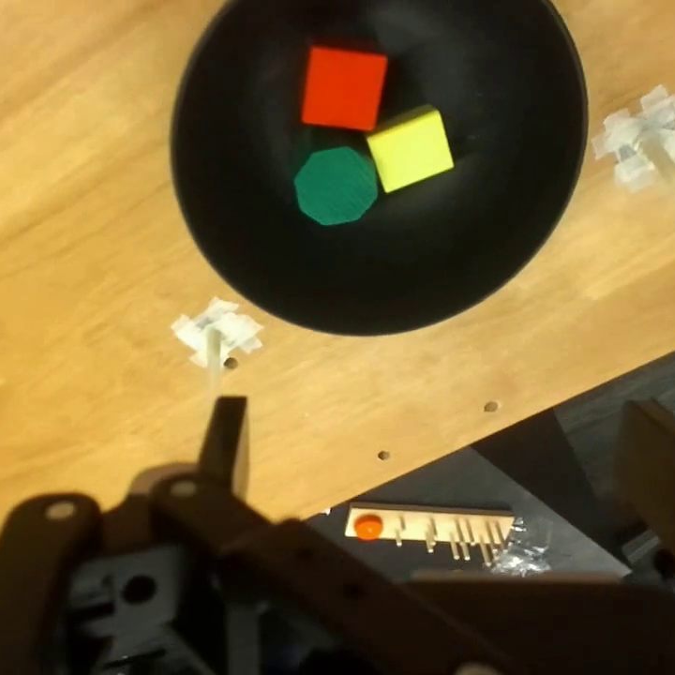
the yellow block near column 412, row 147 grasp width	34 millimetres.
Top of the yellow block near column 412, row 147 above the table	31 millimetres.
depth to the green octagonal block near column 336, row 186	317 millimetres.
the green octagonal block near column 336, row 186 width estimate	37 millimetres.
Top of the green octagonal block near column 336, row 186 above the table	40 millimetres.
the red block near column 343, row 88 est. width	33 millimetres.
